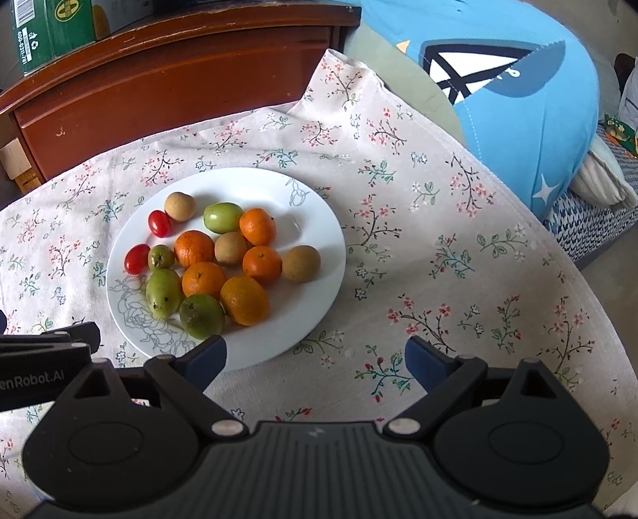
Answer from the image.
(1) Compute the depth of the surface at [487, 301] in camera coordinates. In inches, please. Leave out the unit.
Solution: 9.3
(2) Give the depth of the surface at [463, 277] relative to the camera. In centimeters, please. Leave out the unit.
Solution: 25.1
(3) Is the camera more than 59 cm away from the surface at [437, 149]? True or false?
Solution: False
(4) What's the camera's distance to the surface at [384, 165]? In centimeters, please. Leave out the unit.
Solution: 32.3
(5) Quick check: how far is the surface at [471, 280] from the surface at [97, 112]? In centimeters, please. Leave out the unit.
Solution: 46.4
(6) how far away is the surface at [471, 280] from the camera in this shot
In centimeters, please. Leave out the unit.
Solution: 24.8
